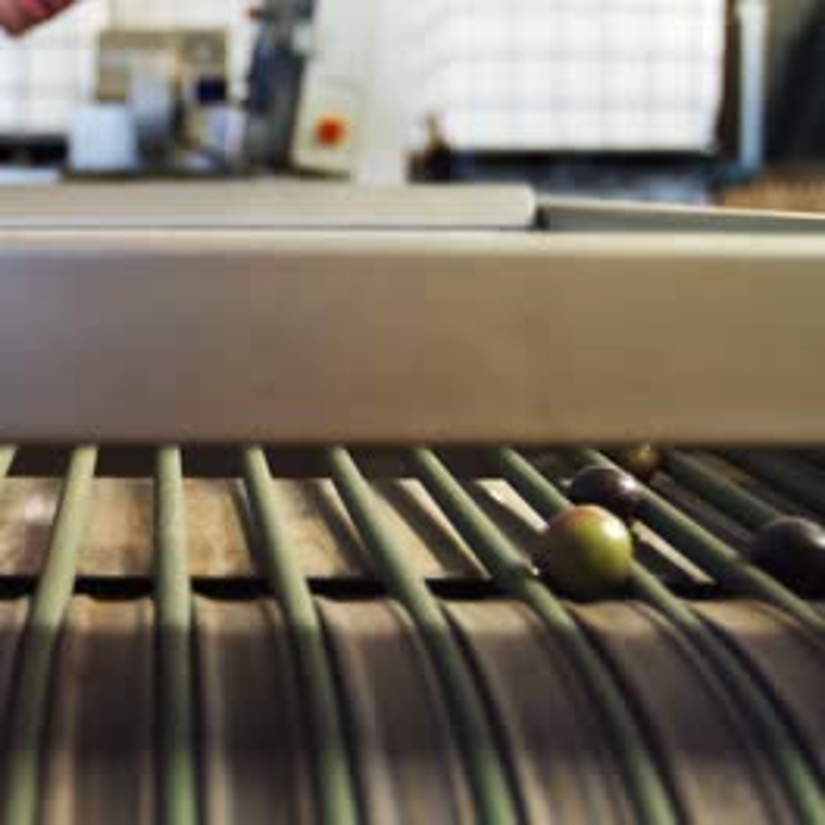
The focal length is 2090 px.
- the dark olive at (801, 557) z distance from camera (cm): 43
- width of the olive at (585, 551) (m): 0.02
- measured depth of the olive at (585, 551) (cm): 43
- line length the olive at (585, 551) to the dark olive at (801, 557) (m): 0.05
